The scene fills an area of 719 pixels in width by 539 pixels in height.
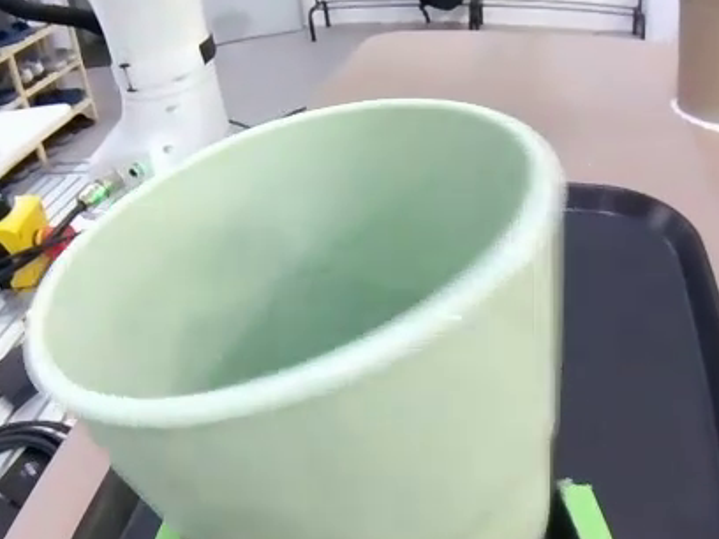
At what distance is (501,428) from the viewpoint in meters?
0.083

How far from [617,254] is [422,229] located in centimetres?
26.0

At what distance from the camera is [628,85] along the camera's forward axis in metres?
0.570

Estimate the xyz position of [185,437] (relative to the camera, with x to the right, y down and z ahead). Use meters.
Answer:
(-0.019, 0.018, 0.067)

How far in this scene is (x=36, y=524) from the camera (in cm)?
23.9

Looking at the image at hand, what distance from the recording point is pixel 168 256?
12.2 centimetres

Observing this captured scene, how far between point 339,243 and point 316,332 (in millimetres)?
21

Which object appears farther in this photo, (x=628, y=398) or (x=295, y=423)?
(x=628, y=398)

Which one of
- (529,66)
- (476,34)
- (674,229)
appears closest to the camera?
(674,229)

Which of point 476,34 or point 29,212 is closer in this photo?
point 29,212

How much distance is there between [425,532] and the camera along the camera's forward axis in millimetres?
85

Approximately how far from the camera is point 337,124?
126 mm

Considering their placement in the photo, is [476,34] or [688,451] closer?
[688,451]

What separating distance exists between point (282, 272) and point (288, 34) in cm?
422.2

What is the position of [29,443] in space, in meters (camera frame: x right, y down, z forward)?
(-0.262, 0.132, 0.443)

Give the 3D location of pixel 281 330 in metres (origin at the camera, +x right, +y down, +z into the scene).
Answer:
(-0.017, 0.013, 0.140)

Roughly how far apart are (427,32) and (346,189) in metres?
0.684

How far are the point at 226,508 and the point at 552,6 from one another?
3.985m

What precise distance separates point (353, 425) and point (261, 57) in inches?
153.85

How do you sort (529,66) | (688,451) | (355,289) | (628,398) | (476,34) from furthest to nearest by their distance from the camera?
(476,34)
(529,66)
(628,398)
(688,451)
(355,289)

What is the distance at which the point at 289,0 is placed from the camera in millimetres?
3846

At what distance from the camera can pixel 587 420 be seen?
0.256 metres

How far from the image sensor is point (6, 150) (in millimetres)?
849
